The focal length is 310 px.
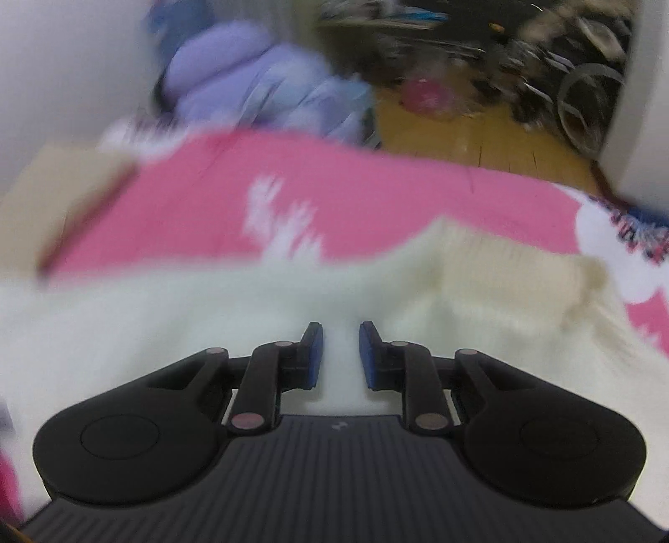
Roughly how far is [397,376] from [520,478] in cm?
5.6

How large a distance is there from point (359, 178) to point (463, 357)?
0.156m

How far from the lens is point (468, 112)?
4.681 feet

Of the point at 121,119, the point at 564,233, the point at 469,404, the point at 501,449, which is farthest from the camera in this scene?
the point at 121,119

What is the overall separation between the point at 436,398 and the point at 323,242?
0.121 meters

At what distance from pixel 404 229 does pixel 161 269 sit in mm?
150

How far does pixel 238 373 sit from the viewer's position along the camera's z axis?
0.289 ft

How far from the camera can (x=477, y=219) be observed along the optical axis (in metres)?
0.178

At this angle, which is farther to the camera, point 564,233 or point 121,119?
point 121,119

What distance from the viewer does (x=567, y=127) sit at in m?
1.129

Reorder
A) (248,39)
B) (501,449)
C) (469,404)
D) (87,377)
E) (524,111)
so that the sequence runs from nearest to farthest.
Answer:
(501,449), (469,404), (87,377), (248,39), (524,111)

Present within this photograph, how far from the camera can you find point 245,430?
5.4cm

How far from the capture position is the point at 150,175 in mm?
245

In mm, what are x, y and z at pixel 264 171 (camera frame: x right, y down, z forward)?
(-60, -77, 225)

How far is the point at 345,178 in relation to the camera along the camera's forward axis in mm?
213

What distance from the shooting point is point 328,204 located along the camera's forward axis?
0.194 meters

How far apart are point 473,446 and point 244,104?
61.1cm

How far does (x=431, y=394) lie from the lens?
68mm

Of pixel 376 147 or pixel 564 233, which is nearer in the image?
pixel 564 233

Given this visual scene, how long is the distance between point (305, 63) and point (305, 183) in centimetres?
55.9

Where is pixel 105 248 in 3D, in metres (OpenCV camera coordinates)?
(-0.180, -0.016, 0.185)

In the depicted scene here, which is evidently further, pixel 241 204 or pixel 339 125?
pixel 339 125

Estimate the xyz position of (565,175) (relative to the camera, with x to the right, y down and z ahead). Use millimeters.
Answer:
(995, -426, 1075)
